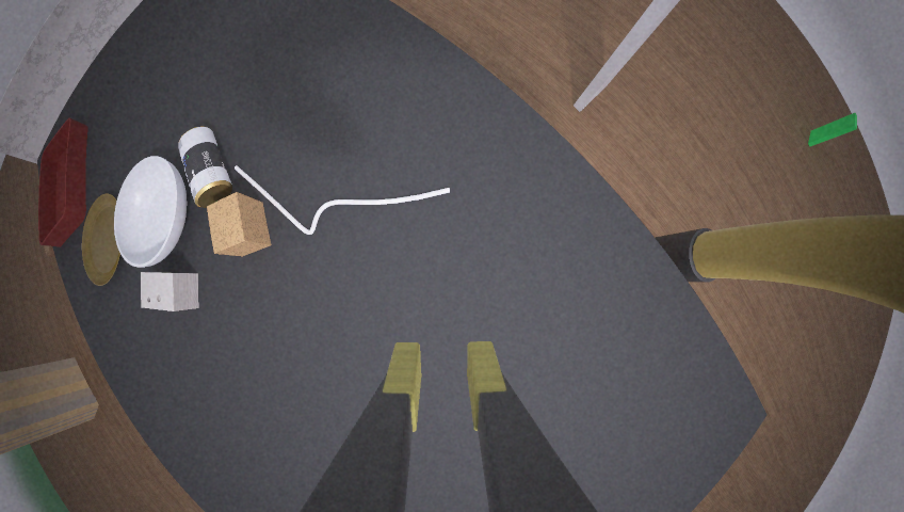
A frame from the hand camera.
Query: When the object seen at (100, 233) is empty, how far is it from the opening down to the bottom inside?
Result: 1.5 cm
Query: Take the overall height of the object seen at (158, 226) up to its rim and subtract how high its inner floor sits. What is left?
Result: 5.7 cm
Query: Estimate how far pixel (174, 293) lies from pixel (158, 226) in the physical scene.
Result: 16.5 cm
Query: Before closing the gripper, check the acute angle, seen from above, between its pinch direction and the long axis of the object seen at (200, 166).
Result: 59°
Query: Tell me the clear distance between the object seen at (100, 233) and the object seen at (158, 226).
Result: 3.7 cm
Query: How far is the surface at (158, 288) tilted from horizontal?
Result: 0°
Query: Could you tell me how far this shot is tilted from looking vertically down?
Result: 3°
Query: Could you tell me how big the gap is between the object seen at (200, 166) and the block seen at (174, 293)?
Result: 10.6 cm
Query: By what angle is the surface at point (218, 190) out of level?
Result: 89°
